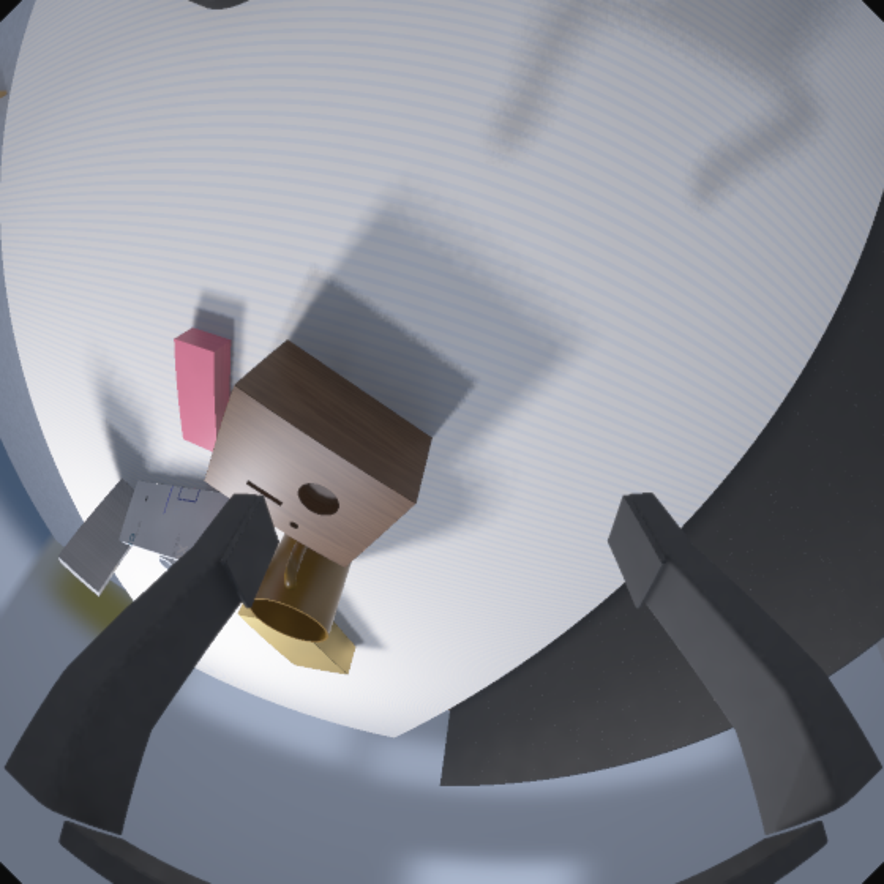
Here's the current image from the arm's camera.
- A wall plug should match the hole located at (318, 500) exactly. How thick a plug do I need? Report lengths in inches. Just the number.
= 1
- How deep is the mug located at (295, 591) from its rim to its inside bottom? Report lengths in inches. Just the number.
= 3
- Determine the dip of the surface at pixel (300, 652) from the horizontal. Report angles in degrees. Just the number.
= 0
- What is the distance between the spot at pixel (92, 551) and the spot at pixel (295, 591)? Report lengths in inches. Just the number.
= 11
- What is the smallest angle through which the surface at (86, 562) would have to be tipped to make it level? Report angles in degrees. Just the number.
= 90
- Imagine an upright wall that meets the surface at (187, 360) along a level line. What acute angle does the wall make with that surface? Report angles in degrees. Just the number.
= 90
